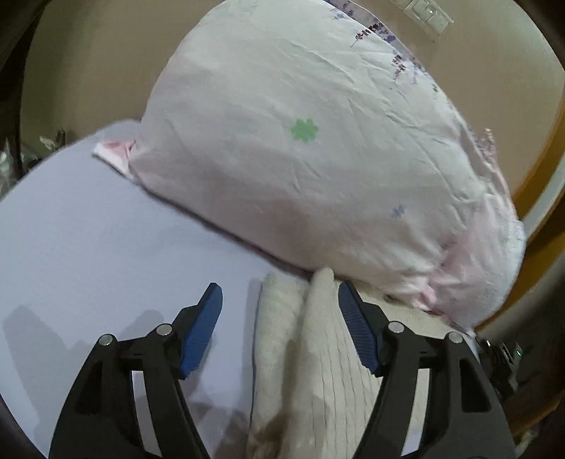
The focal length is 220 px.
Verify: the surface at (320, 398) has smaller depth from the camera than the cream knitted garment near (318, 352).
yes
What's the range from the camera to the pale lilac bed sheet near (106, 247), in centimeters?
13.4 cm
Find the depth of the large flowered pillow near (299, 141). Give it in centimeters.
16.3 cm
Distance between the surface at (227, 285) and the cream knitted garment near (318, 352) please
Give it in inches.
4.0 in
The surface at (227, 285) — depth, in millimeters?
180 mm
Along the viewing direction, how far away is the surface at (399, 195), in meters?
0.190 m
